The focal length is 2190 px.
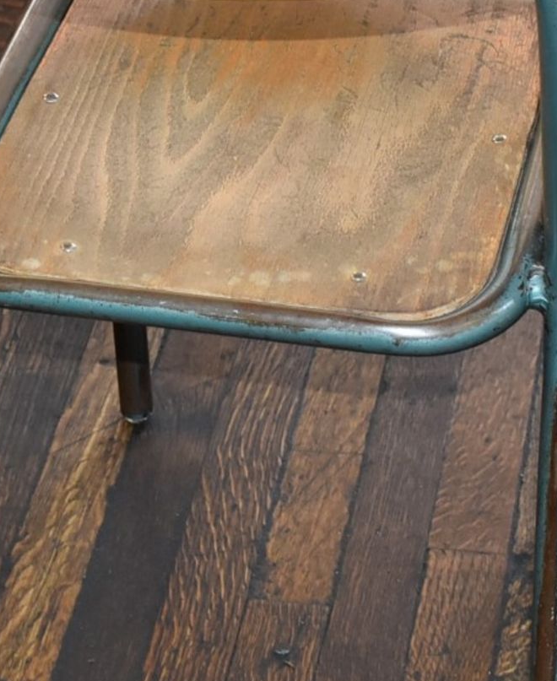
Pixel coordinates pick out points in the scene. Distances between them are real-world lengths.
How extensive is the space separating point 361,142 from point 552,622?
1.00 ft

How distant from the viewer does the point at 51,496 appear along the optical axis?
1736 millimetres

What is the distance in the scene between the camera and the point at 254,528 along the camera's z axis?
171 centimetres

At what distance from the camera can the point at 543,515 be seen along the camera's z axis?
127 cm

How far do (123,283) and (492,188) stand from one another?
23cm

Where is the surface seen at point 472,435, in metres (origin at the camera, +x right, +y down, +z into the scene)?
(0.16, 0.08, 1.78)

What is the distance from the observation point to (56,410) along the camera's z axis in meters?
1.81

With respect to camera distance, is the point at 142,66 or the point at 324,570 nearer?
the point at 142,66

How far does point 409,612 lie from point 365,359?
291 mm

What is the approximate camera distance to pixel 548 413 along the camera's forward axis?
4.12 feet

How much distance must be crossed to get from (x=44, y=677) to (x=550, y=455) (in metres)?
0.50

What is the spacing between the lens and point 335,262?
1.23 m

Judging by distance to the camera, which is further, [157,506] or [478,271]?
[157,506]

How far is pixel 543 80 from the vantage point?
1096mm

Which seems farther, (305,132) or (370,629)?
(370,629)

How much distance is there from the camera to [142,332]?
5.66 ft

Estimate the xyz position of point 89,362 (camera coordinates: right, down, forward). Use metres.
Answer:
(-0.16, 0.02, 1.86)

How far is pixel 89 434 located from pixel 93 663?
0.80 feet

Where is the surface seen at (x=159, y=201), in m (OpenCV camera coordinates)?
(-0.07, -0.08, 1.27)

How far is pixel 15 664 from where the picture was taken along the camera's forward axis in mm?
1606

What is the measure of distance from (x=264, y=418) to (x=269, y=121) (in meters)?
0.51
